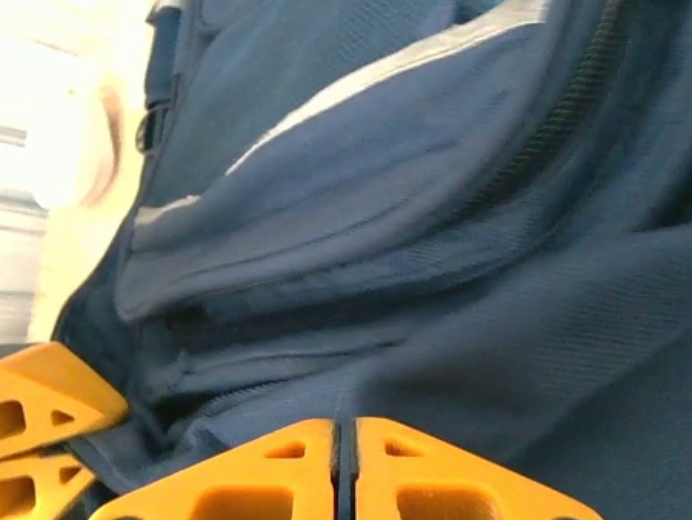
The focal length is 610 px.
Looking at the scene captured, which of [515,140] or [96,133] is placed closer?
[515,140]

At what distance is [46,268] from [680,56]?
2.065 ft

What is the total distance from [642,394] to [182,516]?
0.12 m

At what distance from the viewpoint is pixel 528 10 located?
146 mm

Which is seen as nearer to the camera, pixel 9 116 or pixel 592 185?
pixel 592 185

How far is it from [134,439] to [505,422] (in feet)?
0.35

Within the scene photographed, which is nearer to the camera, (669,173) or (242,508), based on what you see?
(242,508)

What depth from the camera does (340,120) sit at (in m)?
0.17

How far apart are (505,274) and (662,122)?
2.10 inches

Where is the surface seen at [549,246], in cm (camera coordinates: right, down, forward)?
(5.0, -0.3, 14.9)

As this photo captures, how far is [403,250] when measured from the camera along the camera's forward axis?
0.16 meters

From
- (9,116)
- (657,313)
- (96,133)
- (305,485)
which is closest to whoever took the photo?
(305,485)

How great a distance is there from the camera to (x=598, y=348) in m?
0.14

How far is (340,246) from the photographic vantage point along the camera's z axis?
166 mm

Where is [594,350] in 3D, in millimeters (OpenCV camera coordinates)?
(58, 21, 143)

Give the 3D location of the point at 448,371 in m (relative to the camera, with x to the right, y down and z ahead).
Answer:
(0.025, 0.027, 0.149)

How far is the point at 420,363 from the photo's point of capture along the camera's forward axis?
15.0 cm

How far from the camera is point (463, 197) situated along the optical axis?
0.15 metres

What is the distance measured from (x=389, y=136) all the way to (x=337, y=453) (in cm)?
10.6

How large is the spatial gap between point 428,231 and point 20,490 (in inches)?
5.41

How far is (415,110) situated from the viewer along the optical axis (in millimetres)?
161

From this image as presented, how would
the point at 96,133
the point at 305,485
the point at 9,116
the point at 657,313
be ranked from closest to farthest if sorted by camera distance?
1. the point at 305,485
2. the point at 657,313
3. the point at 96,133
4. the point at 9,116

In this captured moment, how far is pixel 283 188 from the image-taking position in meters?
0.19
